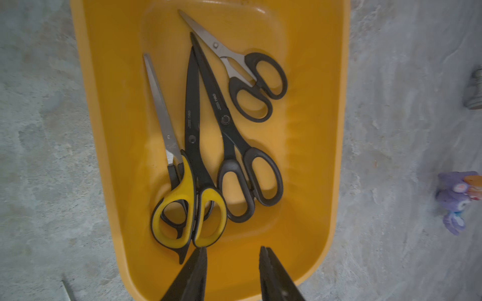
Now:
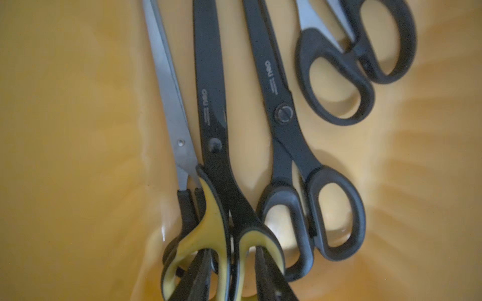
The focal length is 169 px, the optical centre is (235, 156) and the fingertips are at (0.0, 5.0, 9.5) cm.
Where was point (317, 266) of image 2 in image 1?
[259, 211]
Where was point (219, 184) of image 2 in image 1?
[193, 162]
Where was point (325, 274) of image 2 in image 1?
[269, 218]
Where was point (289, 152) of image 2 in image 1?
[231, 140]
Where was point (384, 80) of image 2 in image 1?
[275, 97]
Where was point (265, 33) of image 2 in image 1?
[211, 80]
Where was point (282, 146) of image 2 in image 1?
[226, 137]
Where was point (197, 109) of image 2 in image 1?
[184, 120]
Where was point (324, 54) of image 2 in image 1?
[242, 88]
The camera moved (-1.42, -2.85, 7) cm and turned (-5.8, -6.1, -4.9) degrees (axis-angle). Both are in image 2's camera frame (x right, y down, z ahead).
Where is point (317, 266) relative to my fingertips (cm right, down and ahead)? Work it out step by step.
Same point in image 1: (259, 211)
Lens distortion: small
With the camera's turn undone = (259, 211) rotated by (5.8, 6.1, 4.9) degrees = (273, 196)
Parallax in y = 196 - 266 = -70 px
Pixels from centre = 196 - 156 = 40 px
Depth = (focal length * move down - pixels from centre * move ahead) / parallax = (169 * (-2.85) - 40 * 7) / (-70) = (-481.65 - 280) / (-70) = -761.65 / (-70) = 10.9 cm
Right of the camera: about 5.3 cm
Down from the camera: about 6.7 cm
From the fingertips = (right, down, depth) - fingertips = (5.3, 6.7, 10.9) - (0.0, 5.0, 9.5) = (5.3, 1.7, 1.4) cm
Would closing now pinch that exact spot? no
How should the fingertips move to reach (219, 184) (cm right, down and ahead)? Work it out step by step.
Same point in image 1: (193, 162)
Lens distortion: small
With the camera's turn undone = (193, 162) rotated by (5.8, 6.1, 4.9) degrees = (212, 142)
Parallax in y = 142 - 184 = -42 px
Pixels from centre = 142 - 156 = -14 px
Depth = (focal length * move down - pixels from centre * move ahead) / parallax = (169 * (-2.85) - (-14) * 7) / (-42) = (-481.65 - (-98)) / (-42) = -383.65 / (-42) = 9.1 cm
Right of the camera = (x - centre x) * depth / focal length = (219 - 235) * 9.1 / 169 = -0.9 cm
Down from the camera = (y - centre y) * depth / focal length = (184 - 156) * 9.1 / 169 = 1.5 cm
From the fingertips = (right, down, depth) - fingertips = (-0.9, 1.5, 9.1) - (0.0, 5.0, 9.5) = (-0.9, -3.5, -0.4) cm
Would closing now pinch that exact spot? no
